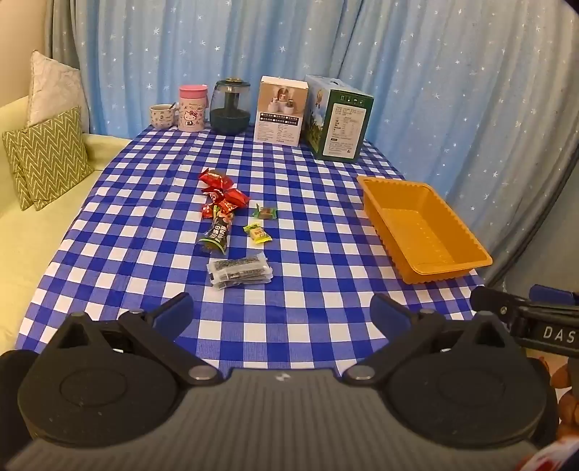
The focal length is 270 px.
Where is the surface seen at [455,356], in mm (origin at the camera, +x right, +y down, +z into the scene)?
(48, 35, 57)

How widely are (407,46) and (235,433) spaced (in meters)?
1.088

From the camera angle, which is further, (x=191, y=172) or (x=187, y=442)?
(x=191, y=172)

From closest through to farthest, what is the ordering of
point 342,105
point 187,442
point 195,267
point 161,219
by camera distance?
point 187,442 < point 195,267 < point 161,219 < point 342,105

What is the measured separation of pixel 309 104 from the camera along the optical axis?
0.762m

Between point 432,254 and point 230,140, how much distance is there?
603mm

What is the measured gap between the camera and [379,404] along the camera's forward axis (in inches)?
1.89

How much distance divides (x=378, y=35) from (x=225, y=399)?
0.999 meters

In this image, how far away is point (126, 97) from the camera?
104.6cm

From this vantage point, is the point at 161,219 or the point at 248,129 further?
the point at 248,129

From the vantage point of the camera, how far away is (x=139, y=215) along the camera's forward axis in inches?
17.30

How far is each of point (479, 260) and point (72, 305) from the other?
66.0cm

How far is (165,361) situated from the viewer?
6.2 centimetres

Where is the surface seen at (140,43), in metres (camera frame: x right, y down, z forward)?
(-0.620, -0.809, 0.851)

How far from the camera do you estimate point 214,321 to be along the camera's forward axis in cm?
31.9

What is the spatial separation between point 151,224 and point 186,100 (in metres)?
0.464

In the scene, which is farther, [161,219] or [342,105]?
[342,105]

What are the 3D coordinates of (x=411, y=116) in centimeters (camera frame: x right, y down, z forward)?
(50.4, -43.7, 90.1)

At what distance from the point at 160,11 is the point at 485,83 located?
1.344m

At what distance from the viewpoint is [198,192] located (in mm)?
522

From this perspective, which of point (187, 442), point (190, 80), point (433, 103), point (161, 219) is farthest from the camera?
point (190, 80)

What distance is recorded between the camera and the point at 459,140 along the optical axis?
91.9cm

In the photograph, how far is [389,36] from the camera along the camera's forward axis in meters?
0.731
